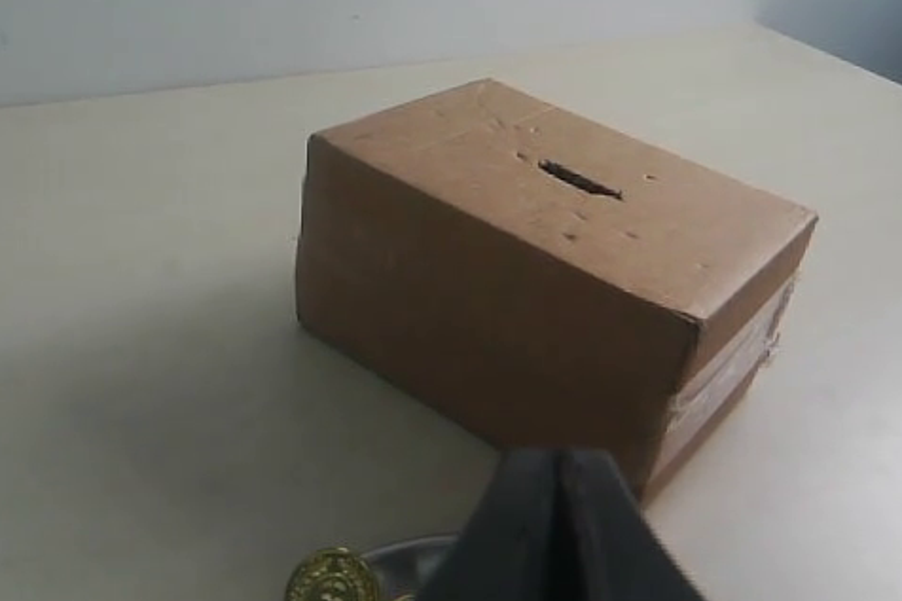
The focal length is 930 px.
The brown cardboard box @ (556,281) has a width of 0.224 m.
The Euclidean distance from the brown cardboard box @ (556,281) to the silver plate @ (400,565) measures 0.118 m.
The range from the camera to the coin @ (334,584) is 0.316 m.
